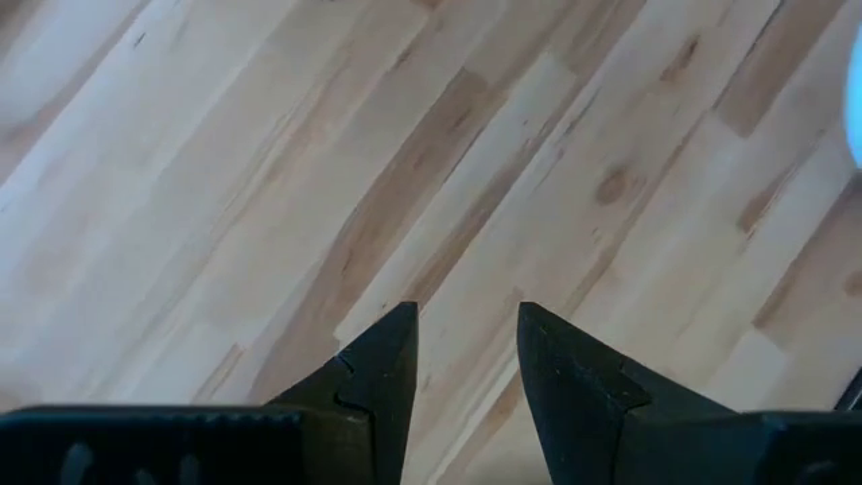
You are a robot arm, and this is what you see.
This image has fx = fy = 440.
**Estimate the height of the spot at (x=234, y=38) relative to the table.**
0 mm

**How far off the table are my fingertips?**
231 mm

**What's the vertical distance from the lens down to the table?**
340 mm

